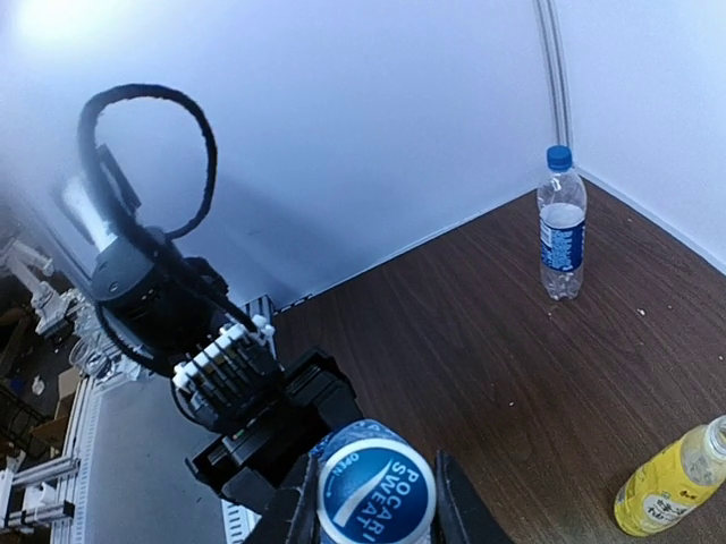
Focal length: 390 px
Imagine arms parked at each side of the frame. Which arm, right or left, would need to stretch more to reach the yellow bottle at [659, 495]?
Answer:
left
Turn this photo 90° to the right: does the yellow bottle at [659, 495] end up below or above the blue-capped bottle at [377, 487]?
Answer:
below
In a camera coordinate system whose z axis points into the scene, would the yellow bottle at [659, 495] sit at a lower z than the blue-capped bottle at [377, 487]?
Answer:
no
If you cut out the blue cap at [558, 153] and the blue-capped bottle at [377, 487] and pasted them in a row keeping their left-to-right order, which would be leftmost, the blue cap at [558, 153] or the blue-capped bottle at [377, 487]?
Answer:
the blue-capped bottle
Is the sign of range_to(the blue cap at [558, 153]) minus range_to(the blue-capped bottle at [377, 487]) negative or positive?
Answer:
positive
If a fog effect that thickens with distance were added to this image, which of the yellow bottle at [659, 495] or the blue cap at [558, 153] would stay more clearly visible?
Answer:
the yellow bottle
